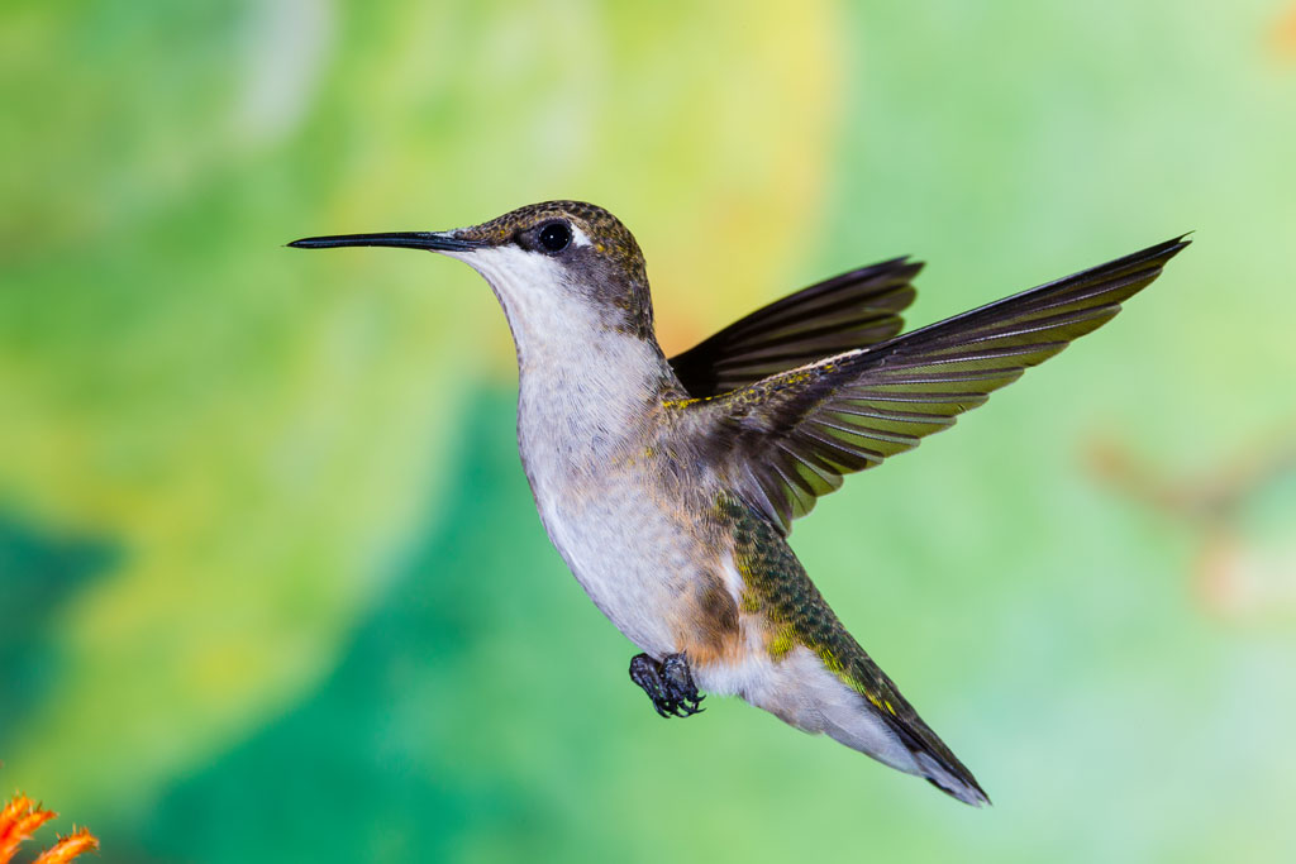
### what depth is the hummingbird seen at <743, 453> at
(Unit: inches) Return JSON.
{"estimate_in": 7.5}

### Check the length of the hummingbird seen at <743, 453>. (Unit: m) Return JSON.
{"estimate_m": 0.085}

